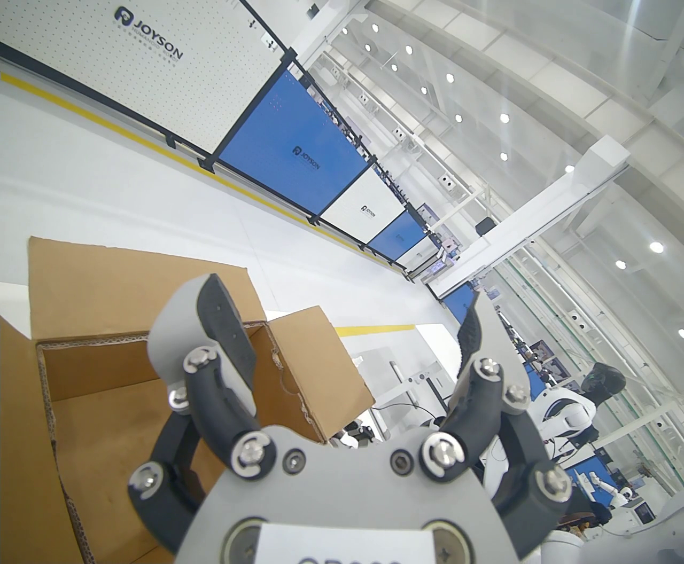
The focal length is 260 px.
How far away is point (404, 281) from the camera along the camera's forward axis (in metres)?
6.134

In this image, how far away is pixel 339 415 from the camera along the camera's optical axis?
0.445 metres

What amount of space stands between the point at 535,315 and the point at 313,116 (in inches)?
354.64

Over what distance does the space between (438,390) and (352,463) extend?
3638mm

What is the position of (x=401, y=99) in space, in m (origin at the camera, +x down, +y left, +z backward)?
(-6.018, -1.690, -8.164)

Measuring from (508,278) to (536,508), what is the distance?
9.881 metres

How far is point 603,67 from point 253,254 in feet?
28.126

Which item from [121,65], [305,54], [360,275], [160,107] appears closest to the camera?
[121,65]

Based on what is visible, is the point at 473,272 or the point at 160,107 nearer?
the point at 160,107

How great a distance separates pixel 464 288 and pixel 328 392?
26.928 ft

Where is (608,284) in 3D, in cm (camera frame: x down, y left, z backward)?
(7.9, -790.4, -729.8)

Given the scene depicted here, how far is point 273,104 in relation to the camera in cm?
207.4

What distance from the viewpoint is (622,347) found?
22.440ft

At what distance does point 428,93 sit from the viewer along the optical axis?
7.877 meters

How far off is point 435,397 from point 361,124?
8019 millimetres

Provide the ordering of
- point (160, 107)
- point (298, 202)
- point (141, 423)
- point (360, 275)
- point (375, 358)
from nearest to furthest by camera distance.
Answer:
point (141, 423), point (160, 107), point (375, 358), point (298, 202), point (360, 275)

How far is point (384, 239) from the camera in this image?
4836 millimetres

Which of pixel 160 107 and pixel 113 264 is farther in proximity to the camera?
pixel 160 107

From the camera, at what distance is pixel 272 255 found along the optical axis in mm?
2214

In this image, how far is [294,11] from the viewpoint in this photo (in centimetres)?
535.0

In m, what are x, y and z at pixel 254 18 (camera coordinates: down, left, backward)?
(-1.746, 0.632, -1.563)

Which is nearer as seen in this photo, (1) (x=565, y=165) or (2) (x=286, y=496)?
(2) (x=286, y=496)

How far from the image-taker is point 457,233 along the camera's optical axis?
789.3cm
